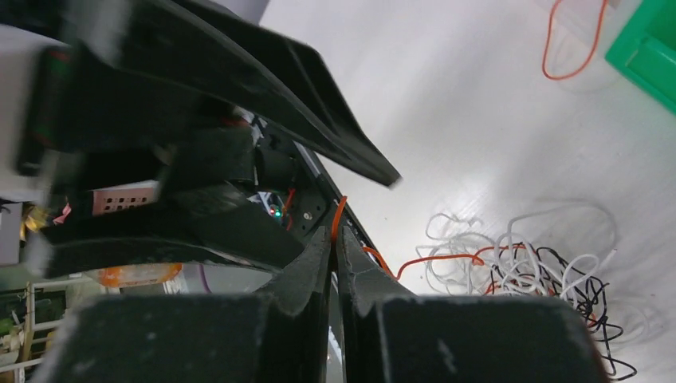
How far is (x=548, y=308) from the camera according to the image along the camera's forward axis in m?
0.033

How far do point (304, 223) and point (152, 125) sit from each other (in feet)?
1.187

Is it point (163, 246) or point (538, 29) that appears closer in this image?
point (163, 246)

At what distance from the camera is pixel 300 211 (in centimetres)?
49.1

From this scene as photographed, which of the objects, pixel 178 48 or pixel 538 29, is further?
pixel 538 29

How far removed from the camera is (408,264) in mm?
371

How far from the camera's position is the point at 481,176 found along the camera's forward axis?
1.055 feet

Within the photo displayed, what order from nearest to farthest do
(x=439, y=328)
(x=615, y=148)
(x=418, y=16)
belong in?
(x=439, y=328) → (x=615, y=148) → (x=418, y=16)

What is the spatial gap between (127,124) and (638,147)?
315mm

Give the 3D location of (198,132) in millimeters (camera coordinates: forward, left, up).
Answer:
(155, 62, 27)

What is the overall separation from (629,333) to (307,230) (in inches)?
13.63

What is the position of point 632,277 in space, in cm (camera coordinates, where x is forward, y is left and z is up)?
(24.2, -21.0, -6.0)

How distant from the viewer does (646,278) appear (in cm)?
23.7

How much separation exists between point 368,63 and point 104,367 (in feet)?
1.438

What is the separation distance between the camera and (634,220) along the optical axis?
243mm

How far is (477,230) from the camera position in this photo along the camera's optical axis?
322 millimetres

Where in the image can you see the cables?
(526, 267)

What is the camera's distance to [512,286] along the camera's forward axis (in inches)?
11.47
